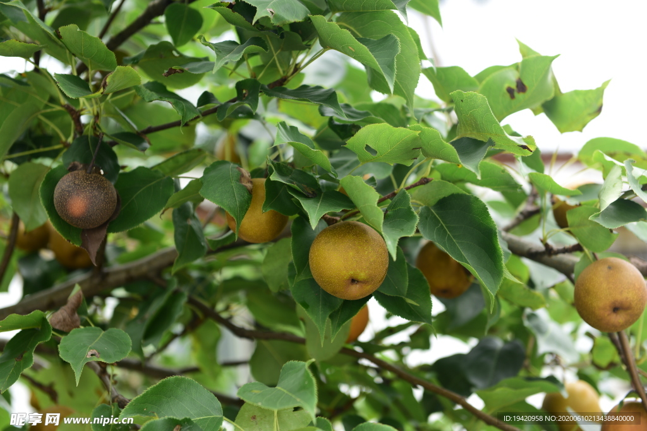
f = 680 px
Input: Which one is deeper in the image, the yellow green pear near <349, 260> or the pear stem near <95, 153>?
Output: the pear stem
Input: Which one is deeper in the image, point <625, 289> or the green leaf near <465, 236>?
Output: point <625, 289>
Input: Which one is deeper in the image, point <59, 122> or the twig near <393, 194>?
Output: point <59, 122>
